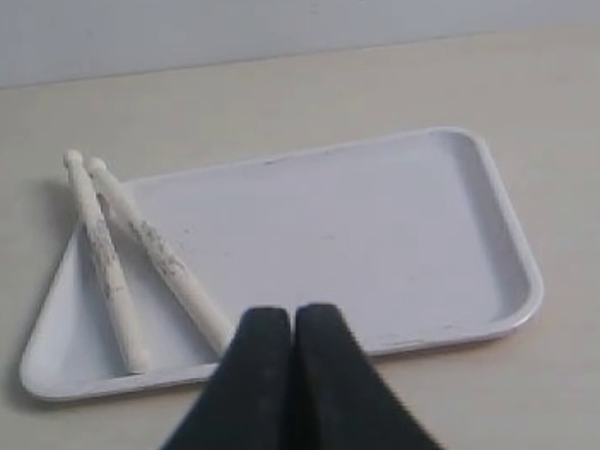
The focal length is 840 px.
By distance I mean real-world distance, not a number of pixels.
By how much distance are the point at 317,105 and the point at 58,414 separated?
12.02 inches

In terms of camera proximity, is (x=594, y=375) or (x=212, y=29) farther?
(x=212, y=29)

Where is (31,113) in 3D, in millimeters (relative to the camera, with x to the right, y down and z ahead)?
(-235, -97, 728)

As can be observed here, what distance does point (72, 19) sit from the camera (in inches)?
28.92

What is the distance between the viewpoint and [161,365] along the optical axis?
0.428 m

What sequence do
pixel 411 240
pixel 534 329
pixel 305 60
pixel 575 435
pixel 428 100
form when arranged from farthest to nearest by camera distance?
pixel 305 60 → pixel 428 100 → pixel 411 240 → pixel 534 329 → pixel 575 435

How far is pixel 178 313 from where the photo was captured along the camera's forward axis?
0.457 meters

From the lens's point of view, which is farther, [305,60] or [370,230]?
[305,60]

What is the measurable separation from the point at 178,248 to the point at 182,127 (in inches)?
6.68

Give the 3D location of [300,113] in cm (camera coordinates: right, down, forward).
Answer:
(0.0, -8.3, 62.4)

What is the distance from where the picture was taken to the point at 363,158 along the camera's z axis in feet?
1.791

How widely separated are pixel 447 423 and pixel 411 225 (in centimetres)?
13.8

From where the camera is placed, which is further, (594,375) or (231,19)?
(231,19)

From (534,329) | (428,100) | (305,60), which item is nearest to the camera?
(534,329)

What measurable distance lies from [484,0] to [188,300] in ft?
1.188

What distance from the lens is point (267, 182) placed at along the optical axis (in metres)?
0.545

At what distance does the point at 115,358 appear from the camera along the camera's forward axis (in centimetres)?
44.1

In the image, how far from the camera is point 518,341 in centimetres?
39.7

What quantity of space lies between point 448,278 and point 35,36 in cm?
49.0

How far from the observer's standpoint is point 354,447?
83mm

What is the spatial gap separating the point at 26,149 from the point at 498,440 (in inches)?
17.93

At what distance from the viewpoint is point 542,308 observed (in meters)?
0.411

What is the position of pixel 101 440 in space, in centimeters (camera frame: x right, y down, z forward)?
(-9.1, 9.8, 39.9)
